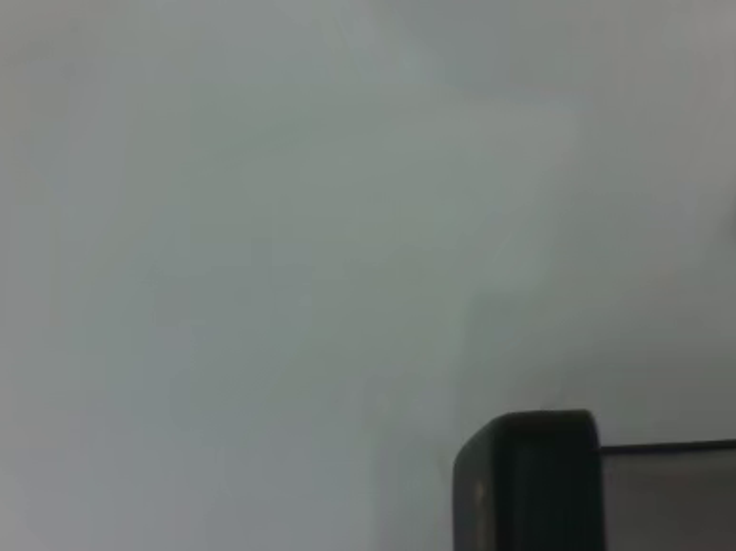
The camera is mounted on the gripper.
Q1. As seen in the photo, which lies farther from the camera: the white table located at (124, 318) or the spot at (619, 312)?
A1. the white table located at (124, 318)

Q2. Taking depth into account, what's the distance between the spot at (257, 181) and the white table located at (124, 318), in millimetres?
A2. 54 millimetres

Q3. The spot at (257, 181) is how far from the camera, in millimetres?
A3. 310 millimetres

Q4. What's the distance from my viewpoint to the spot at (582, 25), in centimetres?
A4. 28 centimetres

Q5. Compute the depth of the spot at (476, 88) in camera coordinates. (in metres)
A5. 0.29 metres

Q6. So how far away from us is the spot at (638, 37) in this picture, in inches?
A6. 11 inches

